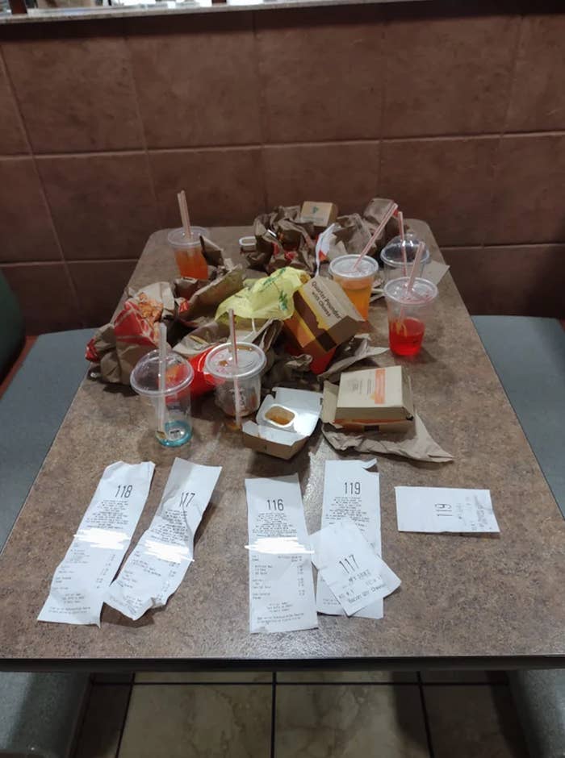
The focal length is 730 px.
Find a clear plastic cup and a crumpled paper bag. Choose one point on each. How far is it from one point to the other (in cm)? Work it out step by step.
Clear plastic cup: pixel (169, 400), depth ~ 87.4 cm
Crumpled paper bag: pixel (390, 442), depth ~ 83.4 cm
Offset in the image plane ~ 26.4 cm
Depth offset = 87.4 - 83.4 = 4.0 cm
Straight-line distance = sqrt(offset in the image plane**2 + depth offset**2) = sqrt(26.4**2 + 4.0**2) = 26.7 cm
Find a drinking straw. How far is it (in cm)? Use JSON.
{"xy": [236, 364], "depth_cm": 84.9}
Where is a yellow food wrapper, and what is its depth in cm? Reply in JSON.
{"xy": [265, 297], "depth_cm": 93.3}
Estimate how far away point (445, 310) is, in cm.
105.3
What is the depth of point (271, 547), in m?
0.742
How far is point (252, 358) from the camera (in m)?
0.871
